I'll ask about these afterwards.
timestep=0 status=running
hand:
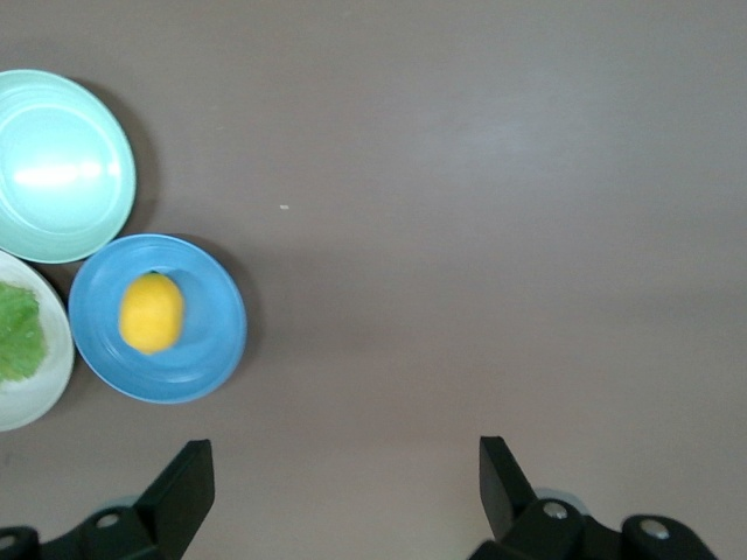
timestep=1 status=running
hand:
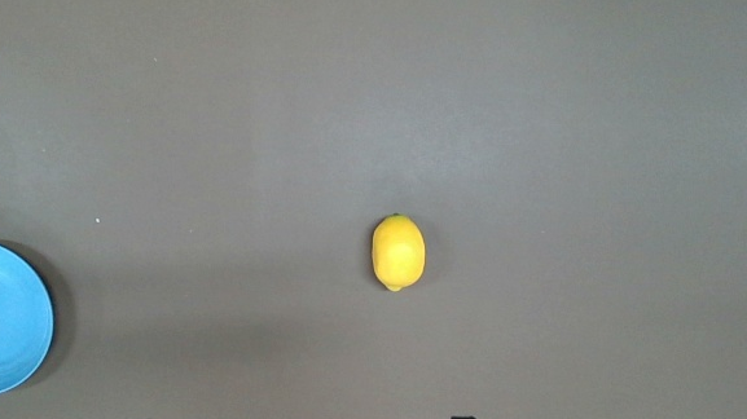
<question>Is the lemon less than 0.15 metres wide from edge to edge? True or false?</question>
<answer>True.</answer>
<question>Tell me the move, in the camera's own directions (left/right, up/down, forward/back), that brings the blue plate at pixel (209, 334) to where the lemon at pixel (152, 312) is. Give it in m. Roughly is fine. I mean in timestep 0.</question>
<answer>0.04 metres to the left; 0.03 metres up; 0.06 metres back.</answer>
